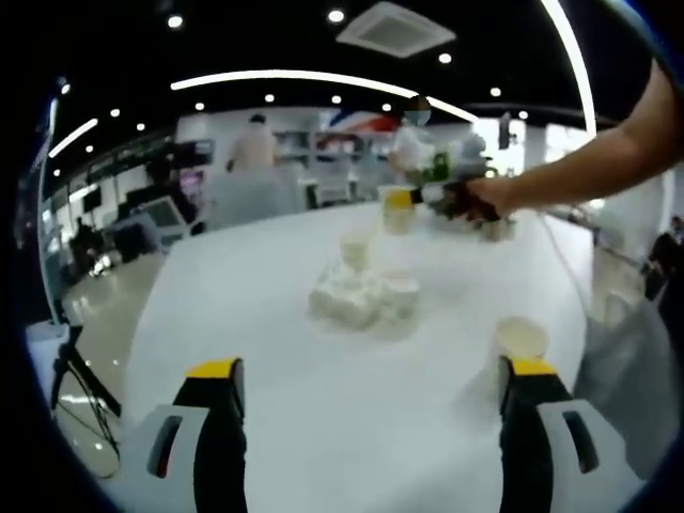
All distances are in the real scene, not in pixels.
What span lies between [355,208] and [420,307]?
34.43 inches

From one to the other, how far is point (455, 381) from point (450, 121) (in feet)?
23.629

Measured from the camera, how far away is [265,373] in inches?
10.41

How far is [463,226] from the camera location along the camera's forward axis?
2.750 ft

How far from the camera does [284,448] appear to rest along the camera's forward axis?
17.0cm

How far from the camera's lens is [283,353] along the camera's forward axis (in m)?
0.303

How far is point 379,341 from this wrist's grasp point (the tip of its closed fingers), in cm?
22.1

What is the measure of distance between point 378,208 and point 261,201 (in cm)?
61.0

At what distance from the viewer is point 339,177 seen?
301.4 cm

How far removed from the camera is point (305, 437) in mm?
186

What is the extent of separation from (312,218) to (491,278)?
79.3cm

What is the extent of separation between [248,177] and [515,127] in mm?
5965

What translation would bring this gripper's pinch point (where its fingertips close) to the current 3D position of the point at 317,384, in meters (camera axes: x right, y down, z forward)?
(-0.057, 0.104, 0.133)

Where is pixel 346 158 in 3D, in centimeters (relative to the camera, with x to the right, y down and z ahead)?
(-45.1, -262.1, 531.1)

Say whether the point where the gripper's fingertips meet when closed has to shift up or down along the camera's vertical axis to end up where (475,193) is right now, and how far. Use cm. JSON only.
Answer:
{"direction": "up", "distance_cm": 16.1}

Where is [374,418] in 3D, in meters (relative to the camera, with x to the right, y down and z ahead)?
(0.011, 0.176, 0.214)

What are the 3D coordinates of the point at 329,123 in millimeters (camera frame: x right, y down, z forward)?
(-863, -3432, 4814)

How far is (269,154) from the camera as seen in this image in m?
2.037

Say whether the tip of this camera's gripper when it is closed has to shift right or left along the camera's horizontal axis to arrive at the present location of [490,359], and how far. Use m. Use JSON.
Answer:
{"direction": "right", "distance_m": 0.151}

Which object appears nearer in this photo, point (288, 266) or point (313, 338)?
point (313, 338)

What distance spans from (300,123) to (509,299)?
18.167 feet

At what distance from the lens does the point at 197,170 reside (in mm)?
2064

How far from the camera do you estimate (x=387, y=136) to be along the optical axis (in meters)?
5.459

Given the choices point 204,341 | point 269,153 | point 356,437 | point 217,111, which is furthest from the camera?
point 217,111

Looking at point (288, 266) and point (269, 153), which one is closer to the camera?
point (288, 266)

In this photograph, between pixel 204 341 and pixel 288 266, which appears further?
pixel 288 266

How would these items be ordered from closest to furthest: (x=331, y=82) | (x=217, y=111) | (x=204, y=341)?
1. (x=204, y=341)
2. (x=217, y=111)
3. (x=331, y=82)
